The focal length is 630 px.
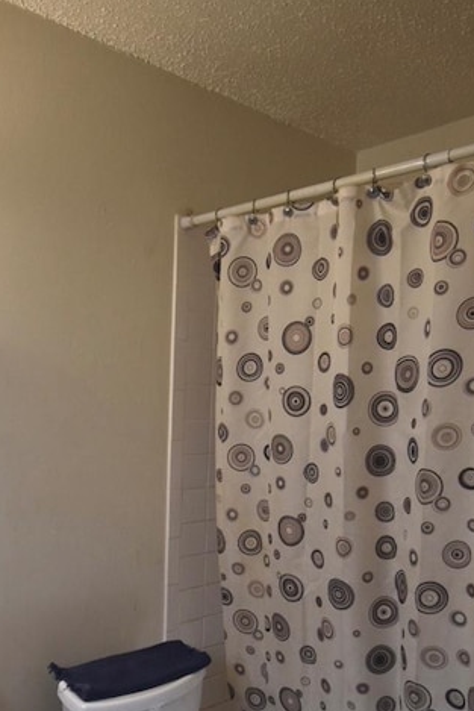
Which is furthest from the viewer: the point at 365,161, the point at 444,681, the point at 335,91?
the point at 365,161

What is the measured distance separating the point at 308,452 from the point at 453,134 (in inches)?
50.5

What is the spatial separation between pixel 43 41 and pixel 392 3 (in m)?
0.84

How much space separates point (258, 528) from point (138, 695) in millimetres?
578

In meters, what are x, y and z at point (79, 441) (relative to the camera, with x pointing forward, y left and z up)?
(1.70, 0.44, -0.24)

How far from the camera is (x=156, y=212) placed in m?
1.94

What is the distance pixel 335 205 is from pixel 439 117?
2.73ft

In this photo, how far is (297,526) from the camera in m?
1.71

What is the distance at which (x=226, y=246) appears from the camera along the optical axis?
190 centimetres

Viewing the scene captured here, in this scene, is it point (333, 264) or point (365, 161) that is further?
point (365, 161)

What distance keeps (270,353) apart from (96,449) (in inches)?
22.0

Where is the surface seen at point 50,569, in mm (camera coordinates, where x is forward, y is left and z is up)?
(1600, 510, -586)

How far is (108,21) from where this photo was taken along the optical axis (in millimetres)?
1740

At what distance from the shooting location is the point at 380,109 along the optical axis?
2283 millimetres

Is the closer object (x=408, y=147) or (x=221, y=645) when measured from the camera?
(x=221, y=645)

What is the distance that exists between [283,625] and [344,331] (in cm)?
82

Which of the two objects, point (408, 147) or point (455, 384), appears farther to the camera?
point (408, 147)

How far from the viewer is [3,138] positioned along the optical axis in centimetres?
162

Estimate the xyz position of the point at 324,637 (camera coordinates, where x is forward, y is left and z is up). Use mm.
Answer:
(1620, -237, -760)

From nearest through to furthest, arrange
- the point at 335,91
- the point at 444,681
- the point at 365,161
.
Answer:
the point at 444,681
the point at 335,91
the point at 365,161

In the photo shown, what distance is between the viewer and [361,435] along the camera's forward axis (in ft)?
5.32

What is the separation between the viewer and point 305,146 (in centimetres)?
243

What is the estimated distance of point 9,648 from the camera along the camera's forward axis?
149 centimetres
